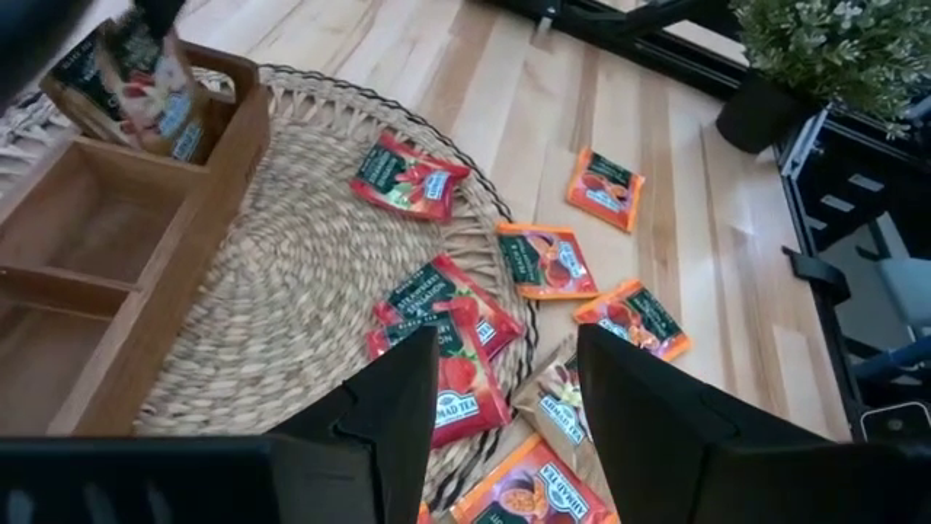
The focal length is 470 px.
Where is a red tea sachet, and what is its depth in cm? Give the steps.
Pixel: (405, 181)
Endpoints: (364, 161), (451, 199)
Apparent span = sqrt((451 - 364)^2 + (199 - 161)^2) = 95 px
Physical span ≈ 7.0 cm
Distance from the camera = focal length * physical span / apparent span = 470 * 7.0 / 95 = 34.6 cm
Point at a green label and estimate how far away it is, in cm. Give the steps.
Pixel: (521, 255)
Endpoints: (512, 235), (534, 283)
Apparent span = sqrt((534 - 512)^2 + (283 - 235)^2) = 53 px
Physical span ≈ 4.0 cm
Distance from the camera = focal length * physical span / apparent span = 470 * 4.0 / 53 = 35.5 cm
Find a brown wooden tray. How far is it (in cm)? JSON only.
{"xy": [118, 216], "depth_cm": 26.7}
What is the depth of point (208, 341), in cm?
25.4
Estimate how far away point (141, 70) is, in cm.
25.5
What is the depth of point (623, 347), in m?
0.091
